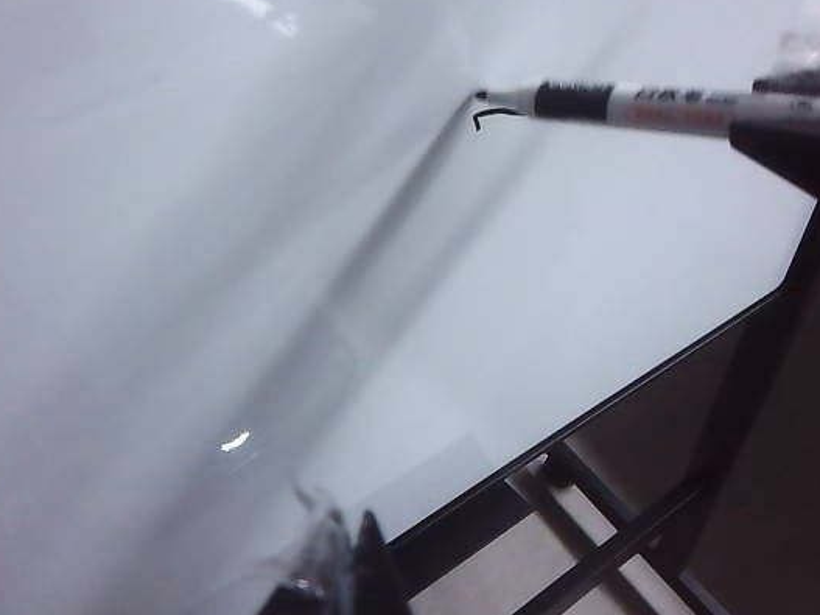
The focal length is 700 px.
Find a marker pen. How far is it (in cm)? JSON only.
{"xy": [626, 105], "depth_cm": 23.5}
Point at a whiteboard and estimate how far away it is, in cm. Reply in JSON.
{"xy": [227, 262], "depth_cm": 26.1}
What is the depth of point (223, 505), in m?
0.34
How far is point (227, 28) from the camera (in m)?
0.21
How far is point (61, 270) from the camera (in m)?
0.23
